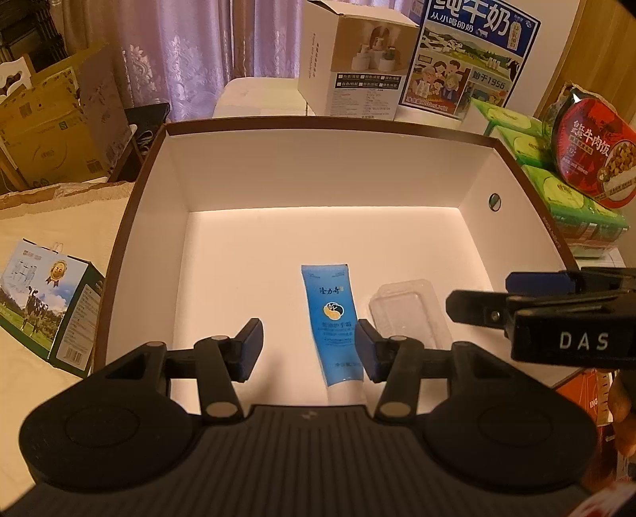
[request] Work out how far the surface at (427,303) is from the camera's viewpoint. Report lengths in inches.
[reply] ~11.0 inches.
[request] Work out how far the surface at (153,228) is from the camera's viewpoint. Report lengths in inches.
[reply] ~8.1 inches.
[request] Work out how far the surface at (334,127) is from the camera's viewpoint. Report lengths in inches.
[reply] ~9.6 inches.
[request] Work out how far the surface at (295,368) is from the camera's viewpoint. Report lengths in inches.
[reply] ~9.2 inches.
[request] Work out how far the surface at (302,232) is from the camera's viewpoint. Report lengths in inches.
[reply] ~12.3 inches.
[request] Work out how far the surface at (206,21) is from the camera's viewpoint. Report lengths in inches.
[reply] ~38.4 inches.
